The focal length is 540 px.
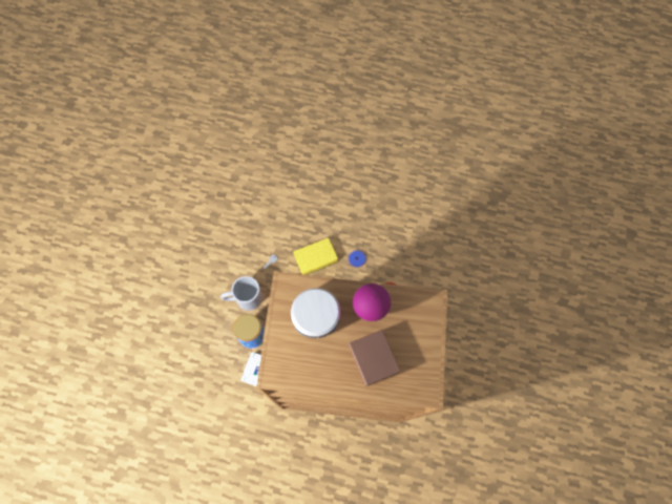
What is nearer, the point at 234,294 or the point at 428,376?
the point at 428,376

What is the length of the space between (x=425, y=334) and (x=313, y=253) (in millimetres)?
656

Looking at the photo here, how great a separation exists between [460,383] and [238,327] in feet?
2.04

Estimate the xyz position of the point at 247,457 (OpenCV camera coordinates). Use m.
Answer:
(-0.231, 0.534, 1.392)

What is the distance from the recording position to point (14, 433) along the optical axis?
4.601ft

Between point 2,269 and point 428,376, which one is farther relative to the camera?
point 2,269

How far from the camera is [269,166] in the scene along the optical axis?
168.3 centimetres

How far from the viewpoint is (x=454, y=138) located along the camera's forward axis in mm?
1730

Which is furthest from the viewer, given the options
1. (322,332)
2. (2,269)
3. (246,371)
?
(2,269)

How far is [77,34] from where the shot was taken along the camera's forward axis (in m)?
1.85

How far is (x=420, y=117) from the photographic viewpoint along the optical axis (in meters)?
1.75

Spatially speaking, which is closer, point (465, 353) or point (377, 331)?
point (377, 331)

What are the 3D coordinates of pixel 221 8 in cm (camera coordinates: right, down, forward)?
(-40.7, -86.0, 189.4)

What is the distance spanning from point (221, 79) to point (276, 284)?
106.9 cm

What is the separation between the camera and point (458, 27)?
1.88m

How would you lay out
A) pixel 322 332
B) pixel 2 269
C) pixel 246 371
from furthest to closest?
pixel 2 269, pixel 246 371, pixel 322 332

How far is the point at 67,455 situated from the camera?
138.6 centimetres

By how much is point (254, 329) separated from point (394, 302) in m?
0.54

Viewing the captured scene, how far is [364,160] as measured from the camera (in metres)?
1.70

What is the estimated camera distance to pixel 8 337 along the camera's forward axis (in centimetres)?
148.7

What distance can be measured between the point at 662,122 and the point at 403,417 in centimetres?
131.6

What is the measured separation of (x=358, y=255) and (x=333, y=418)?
18.27 inches

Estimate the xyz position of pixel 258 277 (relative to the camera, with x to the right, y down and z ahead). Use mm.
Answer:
(-225, 75, 1558)
